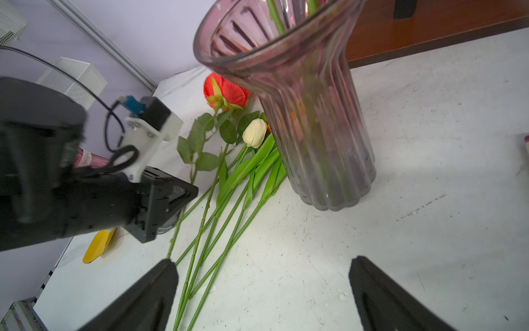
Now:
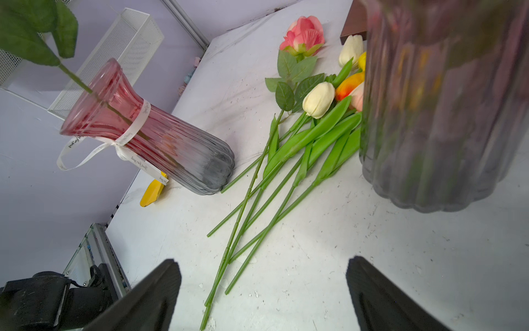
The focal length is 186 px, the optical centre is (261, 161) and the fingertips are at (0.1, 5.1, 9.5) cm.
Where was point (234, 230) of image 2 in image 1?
[192, 264]
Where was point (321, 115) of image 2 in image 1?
[258, 145]
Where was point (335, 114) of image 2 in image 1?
[268, 144]
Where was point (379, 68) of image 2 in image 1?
[277, 117]
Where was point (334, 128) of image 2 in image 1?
[270, 155]
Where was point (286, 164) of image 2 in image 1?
[236, 190]
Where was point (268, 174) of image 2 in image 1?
[221, 202]
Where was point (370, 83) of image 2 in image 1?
[275, 127]
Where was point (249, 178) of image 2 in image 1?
[201, 209]
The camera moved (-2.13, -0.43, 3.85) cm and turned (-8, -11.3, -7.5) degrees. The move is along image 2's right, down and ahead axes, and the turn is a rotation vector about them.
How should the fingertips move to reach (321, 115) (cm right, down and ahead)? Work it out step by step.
In image 1: (258, 145)
Lens distortion: small
With the camera's turn undone = (258, 145) rotated by (8, 11.3, 7.5) degrees = (299, 120)
Disparity in x = 299 − 321 = -22 px
Pixels from centre = 299 − 261 = 38 px
Depth = (focal length × move right − pixels from centre × move ahead) ÷ disparity = (186 × (-2.13) − 38 × 3.85) ÷ (-22) = (-396.18 − 146.3) ÷ (-22) = -542.48 ÷ (-22) = 24.7 cm
Right of the camera ≈ 7.9 cm
Down from the camera ≈ -5.7 cm
Offset = (right, down, depth) − fingertips = (7.9, -5.7, 24.7) − (0.1, 5.1, 9.5) = (7.8, -10.8, 15.2) cm
Would closing now pinch that exact spot? no
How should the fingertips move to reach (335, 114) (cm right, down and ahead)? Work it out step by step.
In image 1: (268, 144)
Lens distortion: small
With the camera's turn undone = (268, 144) rotated by (8, 11.3, 7.5) degrees = (310, 120)
Disparity in x = 310 − 335 = -25 px
Pixels from centre = 310 − 261 = 49 px
Depth = (focal length × move right − pixels from centre × move ahead) ÷ disparity = (186 × (-2.13) − 49 × 3.85) ÷ (-25) = (-396.18 − 188.65) ÷ (-25) = -584.83 ÷ (-25) = 23.4 cm
Right of the camera ≈ 9.4 cm
Down from the camera ≈ -5.6 cm
Offset = (right, down, depth) − fingertips = (9.4, -5.6, 23.4) − (0.1, 5.1, 9.5) = (9.3, -10.7, 13.9) cm
Would closing now pinch that exact spot? no
